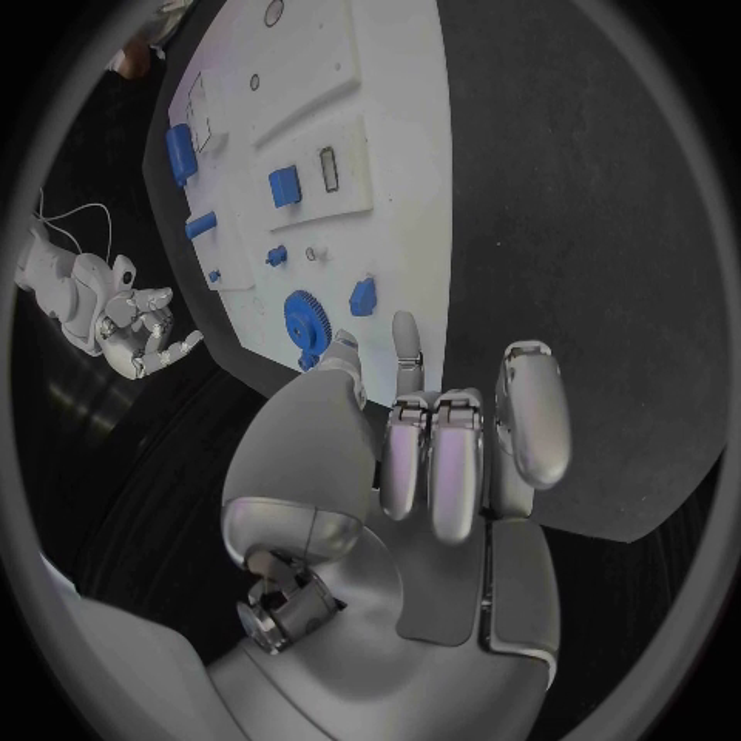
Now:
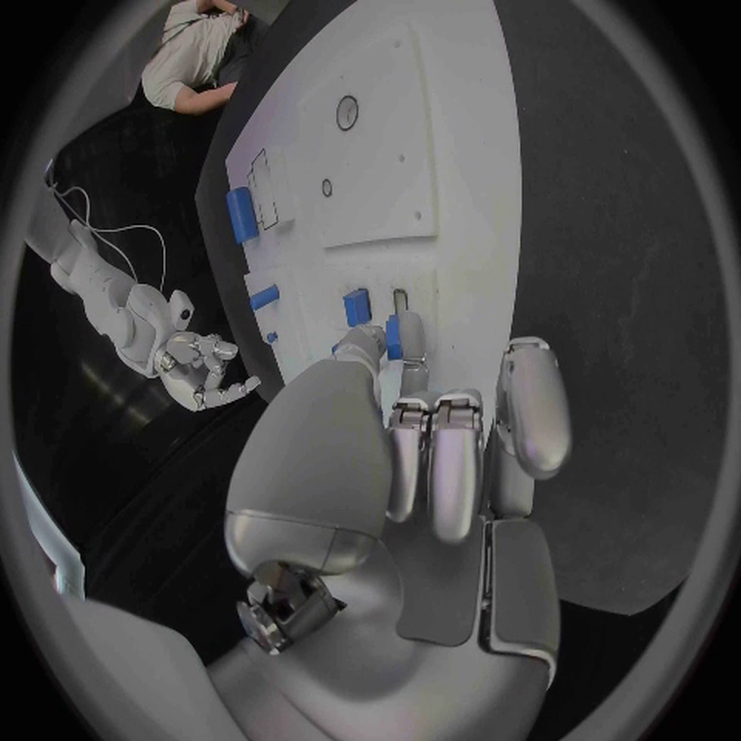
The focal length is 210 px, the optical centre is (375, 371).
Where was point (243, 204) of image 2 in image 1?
[181, 139]
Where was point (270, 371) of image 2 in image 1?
[220, 325]
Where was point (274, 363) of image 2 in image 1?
[223, 314]
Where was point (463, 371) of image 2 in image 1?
[406, 224]
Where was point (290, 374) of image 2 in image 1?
[240, 320]
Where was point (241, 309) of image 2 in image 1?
[188, 265]
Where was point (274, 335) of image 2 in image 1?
[216, 273]
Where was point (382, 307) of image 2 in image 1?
[309, 176]
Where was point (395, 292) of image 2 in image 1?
[322, 153]
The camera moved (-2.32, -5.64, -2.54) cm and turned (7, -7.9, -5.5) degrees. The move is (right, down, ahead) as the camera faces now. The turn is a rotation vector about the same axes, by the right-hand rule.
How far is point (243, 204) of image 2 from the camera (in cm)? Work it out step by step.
In image 1: (181, 139)
Lens distortion: too large to triangulate
Depth ≈ 20.8 cm
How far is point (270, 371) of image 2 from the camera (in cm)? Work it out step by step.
In image 1: (220, 325)
Lens distortion: too large to triangulate
Depth ≈ 44.9 cm
